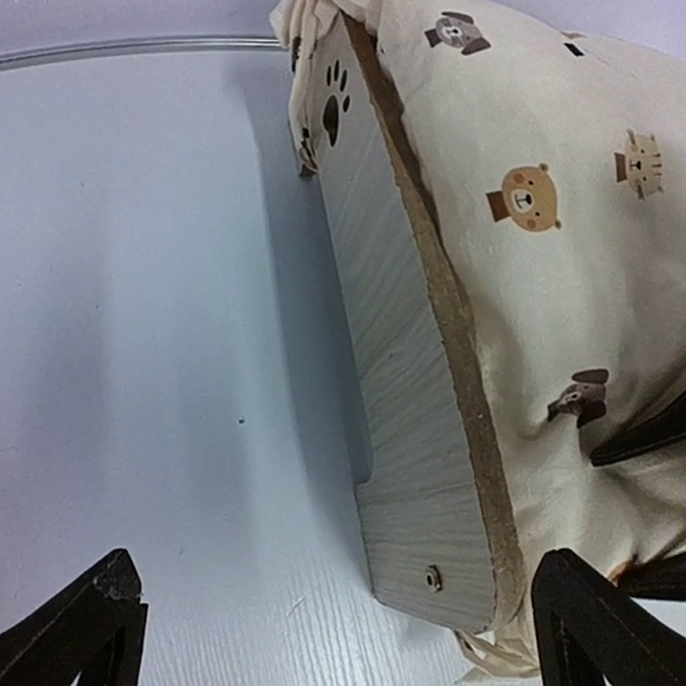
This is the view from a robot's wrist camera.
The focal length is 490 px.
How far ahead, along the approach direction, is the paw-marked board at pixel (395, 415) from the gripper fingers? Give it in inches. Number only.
4.9
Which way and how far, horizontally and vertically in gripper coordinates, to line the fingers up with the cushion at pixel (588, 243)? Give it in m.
0.093 right, 0.047 up
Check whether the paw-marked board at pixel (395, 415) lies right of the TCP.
Yes
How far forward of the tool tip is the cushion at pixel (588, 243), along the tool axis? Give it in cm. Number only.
10.6
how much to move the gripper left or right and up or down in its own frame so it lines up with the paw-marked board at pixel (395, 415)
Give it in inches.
0.9 right, 1.6 down
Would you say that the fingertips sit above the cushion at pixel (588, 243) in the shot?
No
